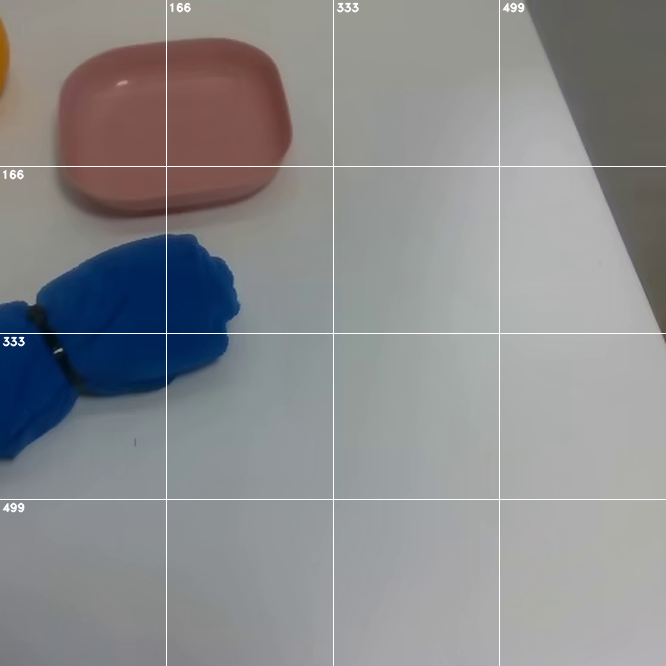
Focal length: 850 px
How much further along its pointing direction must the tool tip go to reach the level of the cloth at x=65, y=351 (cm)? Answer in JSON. {"answer_cm": 26.1}
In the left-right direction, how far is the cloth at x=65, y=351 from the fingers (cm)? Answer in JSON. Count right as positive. {"right_cm": -11.0}
